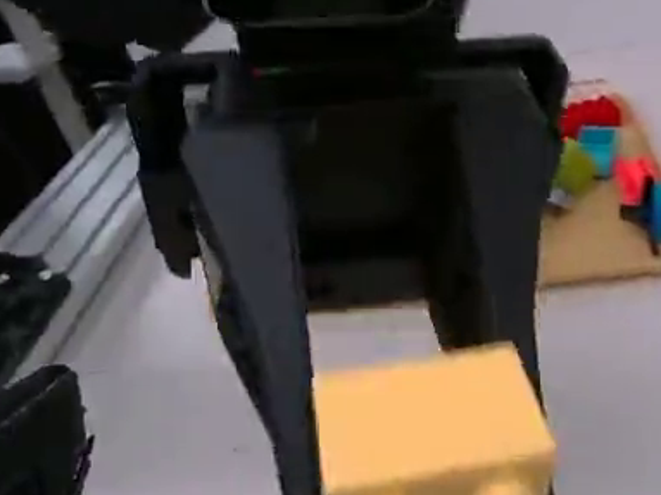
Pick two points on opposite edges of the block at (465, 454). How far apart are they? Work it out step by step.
Real size ≈ 3.1 cm
Endpoints: (320, 466), (554, 447)
Size in pixels = √((554 − 320)² + (466 − 447)²) = 235 px
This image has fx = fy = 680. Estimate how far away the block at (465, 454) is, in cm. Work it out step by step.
Distance = focal length × real size / size in pixels = 680 × 3.1 / 235 = 9.0 cm
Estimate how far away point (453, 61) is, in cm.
15.8
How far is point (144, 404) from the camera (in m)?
0.475
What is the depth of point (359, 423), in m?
0.094
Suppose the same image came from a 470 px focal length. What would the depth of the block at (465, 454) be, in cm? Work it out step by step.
Distance = focal length × real size / size in pixels = 470 × 3.1 / 235 = 6.2 cm
